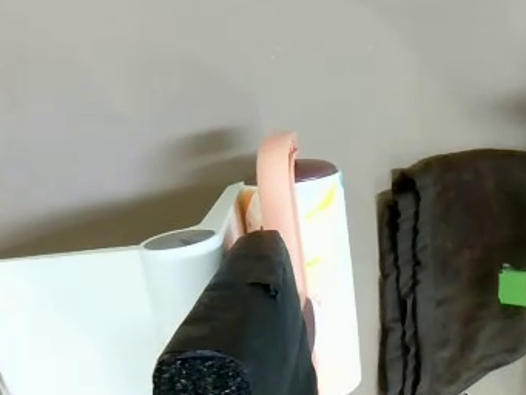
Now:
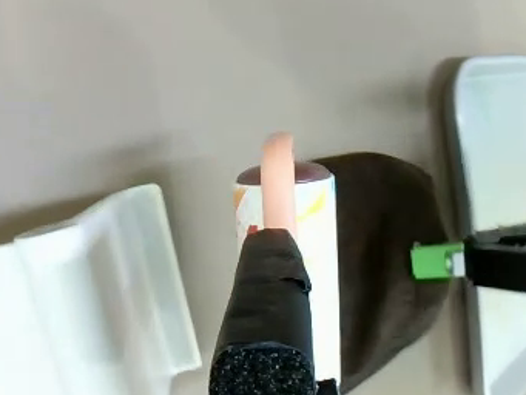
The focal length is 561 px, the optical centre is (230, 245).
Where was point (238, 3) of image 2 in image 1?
out of view
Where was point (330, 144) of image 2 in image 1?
[448, 141]
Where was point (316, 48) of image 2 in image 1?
[439, 37]
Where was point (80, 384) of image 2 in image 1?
out of view
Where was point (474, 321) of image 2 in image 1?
out of view
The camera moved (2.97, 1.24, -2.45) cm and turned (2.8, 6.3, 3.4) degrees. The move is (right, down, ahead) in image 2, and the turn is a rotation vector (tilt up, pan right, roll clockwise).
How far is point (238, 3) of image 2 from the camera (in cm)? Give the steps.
Same point in image 1: out of view, so can't triangulate
Estimated depth: about 33.0 cm
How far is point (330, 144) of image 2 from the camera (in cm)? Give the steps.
Same point in image 1: (448, 141)
Lens distortion: too large to triangulate
Estimated depth: about 38.5 cm
